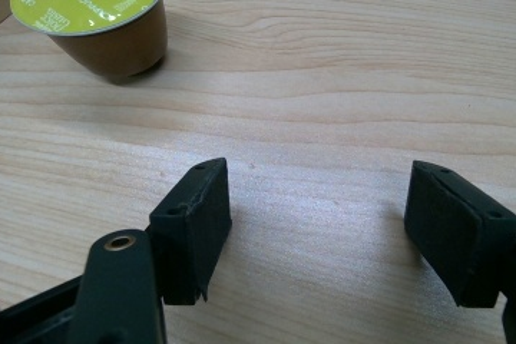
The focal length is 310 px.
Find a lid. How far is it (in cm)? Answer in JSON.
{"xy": [53, 17], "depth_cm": 10.3}
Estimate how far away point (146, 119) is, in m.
0.127
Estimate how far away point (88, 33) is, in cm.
10.1
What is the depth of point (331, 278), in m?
0.098
